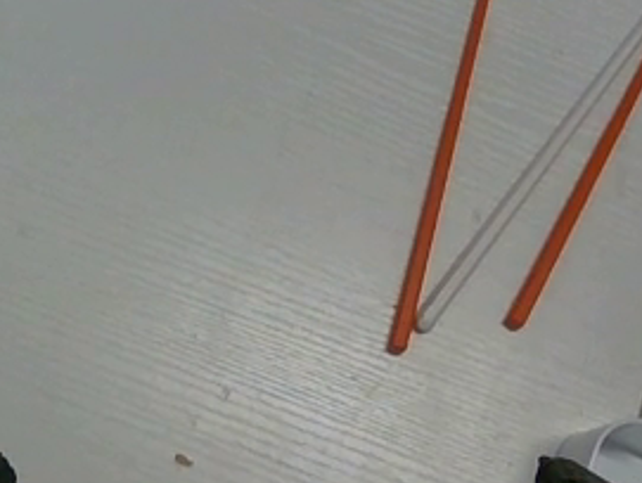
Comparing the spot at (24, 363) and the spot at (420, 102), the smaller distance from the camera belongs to the spot at (24, 363).
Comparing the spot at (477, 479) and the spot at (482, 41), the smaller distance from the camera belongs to the spot at (477, 479).
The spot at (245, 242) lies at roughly 37 cm from the camera.
